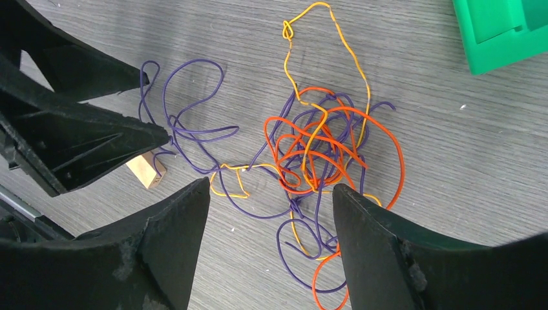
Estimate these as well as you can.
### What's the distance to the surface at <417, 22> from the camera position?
18.6 centimetres from the camera.

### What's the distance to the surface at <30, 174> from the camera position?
16.6 centimetres from the camera.

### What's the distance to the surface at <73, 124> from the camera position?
17.2 centimetres from the camera.

